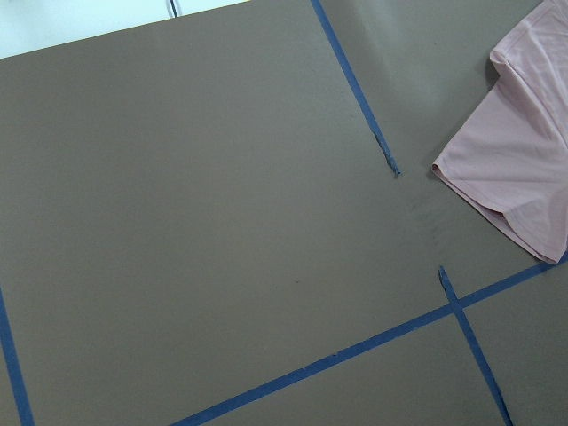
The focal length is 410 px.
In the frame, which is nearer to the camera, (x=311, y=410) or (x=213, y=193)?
(x=311, y=410)

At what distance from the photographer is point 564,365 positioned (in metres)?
0.417

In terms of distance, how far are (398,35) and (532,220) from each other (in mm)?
262

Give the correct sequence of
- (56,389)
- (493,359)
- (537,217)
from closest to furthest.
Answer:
(56,389) → (493,359) → (537,217)

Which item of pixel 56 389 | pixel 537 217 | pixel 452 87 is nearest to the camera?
pixel 56 389

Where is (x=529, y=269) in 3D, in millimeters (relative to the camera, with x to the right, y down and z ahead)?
(261, 58, 439)

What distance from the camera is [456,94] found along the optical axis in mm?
484

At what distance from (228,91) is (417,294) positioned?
29.0 cm

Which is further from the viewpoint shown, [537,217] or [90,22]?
[90,22]

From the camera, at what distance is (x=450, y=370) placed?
1.317 feet

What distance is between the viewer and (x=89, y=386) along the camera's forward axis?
358 mm

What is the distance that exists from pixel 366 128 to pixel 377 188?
2.77 inches

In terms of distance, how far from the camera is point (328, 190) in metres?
0.432

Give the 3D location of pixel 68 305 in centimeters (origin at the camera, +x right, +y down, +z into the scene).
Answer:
(-19.4, 8.2, 37.2)

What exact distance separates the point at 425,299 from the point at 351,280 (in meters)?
0.079

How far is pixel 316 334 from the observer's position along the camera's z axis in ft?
1.292

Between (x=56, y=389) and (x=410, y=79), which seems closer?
(x=56, y=389)

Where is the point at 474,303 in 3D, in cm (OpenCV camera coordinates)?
(19.4, 9.0, 42.2)

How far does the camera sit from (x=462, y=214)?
44.6 cm

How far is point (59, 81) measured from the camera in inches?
16.65

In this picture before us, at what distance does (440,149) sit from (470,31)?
0.171 m

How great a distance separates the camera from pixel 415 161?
1.490 ft

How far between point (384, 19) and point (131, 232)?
0.380 m
